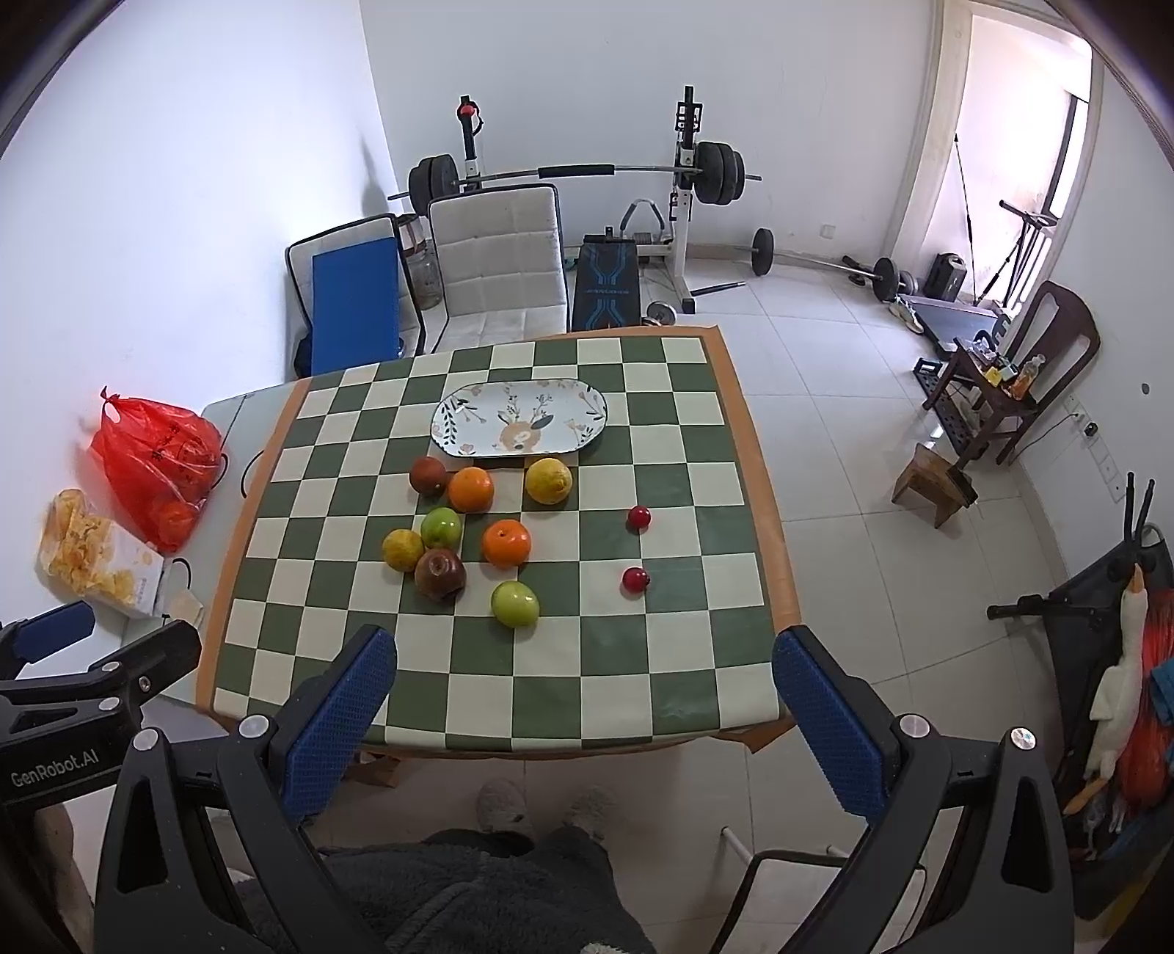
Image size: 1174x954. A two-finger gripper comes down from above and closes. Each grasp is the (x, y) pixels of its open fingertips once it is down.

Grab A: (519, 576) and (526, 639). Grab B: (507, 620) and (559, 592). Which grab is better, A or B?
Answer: A

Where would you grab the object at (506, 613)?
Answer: [[490, 622], [542, 593]]

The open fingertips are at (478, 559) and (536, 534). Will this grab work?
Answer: Yes

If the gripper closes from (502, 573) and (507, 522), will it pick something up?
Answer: Yes

